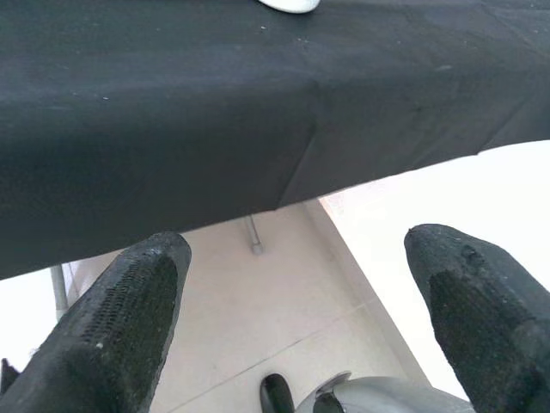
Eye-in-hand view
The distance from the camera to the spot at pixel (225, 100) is 18.0 centimetres.
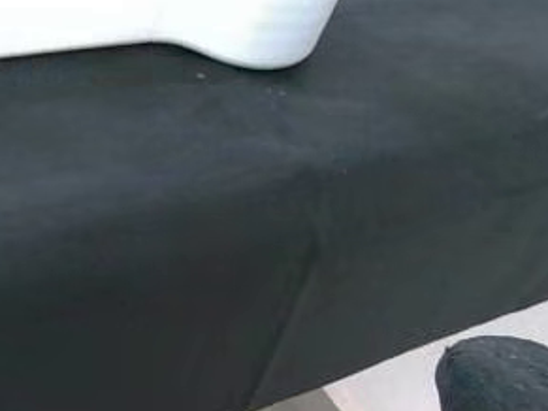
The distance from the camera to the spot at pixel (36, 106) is 19.5 centimetres.
